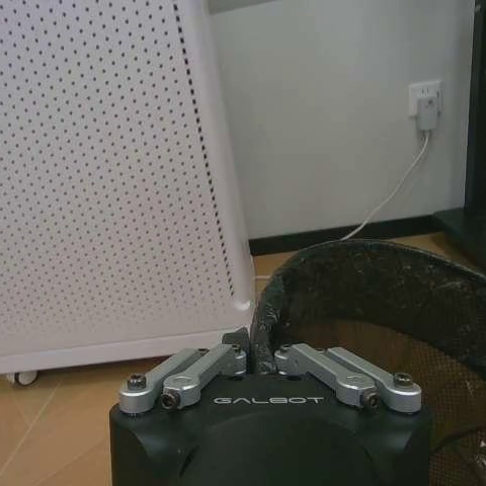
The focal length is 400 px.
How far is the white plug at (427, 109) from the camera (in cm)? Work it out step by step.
Actual size ≈ 8.7 cm
Edge pixels: (427, 96), (427, 131)
Size in pixels = 131 - 96 = 35 px
Distance from the camera = focal length · actual size / size in pixels = 400 · 8.7 / 35 = 99.4 cm
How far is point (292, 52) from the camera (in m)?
1.035
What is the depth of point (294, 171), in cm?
116.3
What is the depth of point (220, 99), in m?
0.724
